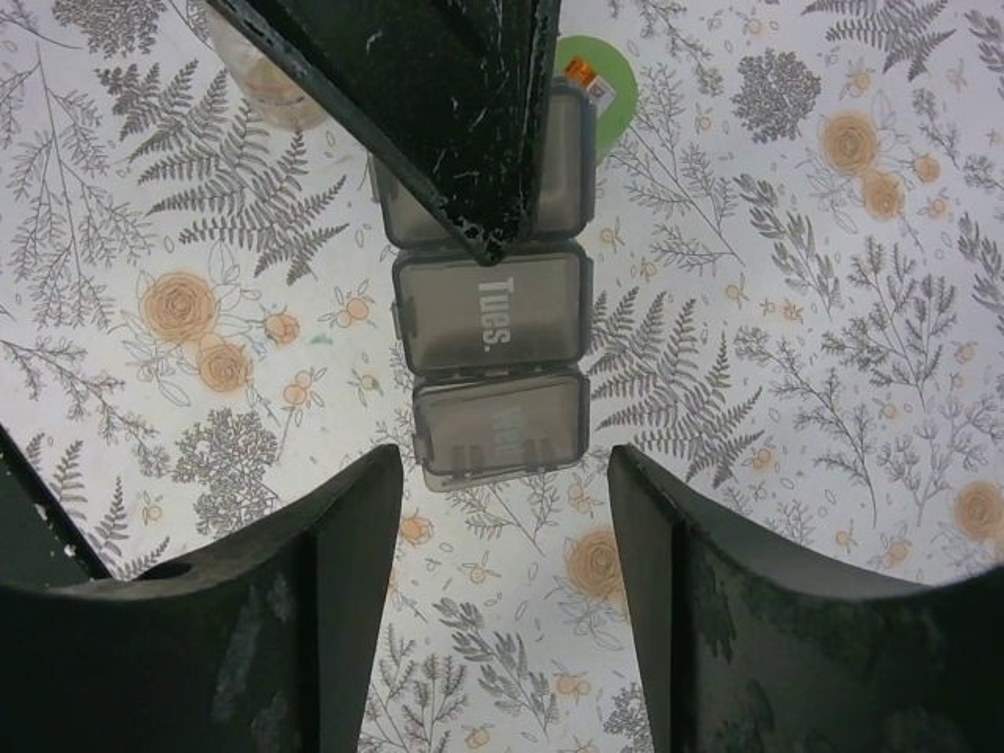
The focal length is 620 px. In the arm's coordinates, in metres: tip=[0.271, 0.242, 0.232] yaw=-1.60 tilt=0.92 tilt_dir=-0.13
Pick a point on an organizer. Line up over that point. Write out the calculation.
Organizer: pixel (490, 314)
Where the gripper would land: (500, 463)
Gap right in the picture ≈ -0.005 m
Gap up in the picture ≈ 0.032 m
Picture right, in the arm's axes = (cos(yaw), sin(yaw)) = (cos(-1.60), sin(-1.60)) = (-0.029, -1.000)
Picture up, in the arm's axes = (-sin(yaw), cos(yaw)) = (1.000, -0.029)
Move = gap right × picture right + gap up × picture up = -0.005 × (-0.029, -1.000) + 0.032 × (1.000, -0.029) = (0.032, 0.004) m
Goal = tip + move = (0.271, 0.242) + (0.032, 0.004) = (0.303, 0.246) m
Length of the move = √(0.032² + 0.004²) = 0.032 m
Lined up already (within 0.02 m)? 0.032 ≥ 0.02, so no
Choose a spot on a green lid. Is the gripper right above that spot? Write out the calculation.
Green lid: pixel (604, 79)
Where the gripper would land: (500, 463)
Gap right in the picture ≈ 0.059 m
Gap up in the picture ≈ 0.157 m
Picture right, in the arm's axes = (cos(yaw), sin(yaw)) = (cos(-1.60), sin(-1.60)) = (-0.029, -1.000)
Picture up, in the arm's axes = (-sin(yaw), cos(yaw)) = (1.000, -0.029)
Move = gap right × picture right + gap up × picture up = 0.059 × (-0.029, -1.000) + 0.157 × (1.000, -0.029) = (0.155, -0.064) m
Goal = tip + move = (0.271, 0.242) + (0.155, -0.064) = (0.426, 0.178) m
Length of the move = √(0.155² + (-0.064)²) = 0.168 m
Lined up (within 0.02 m)? 0.168 ≥ 0.02, so no
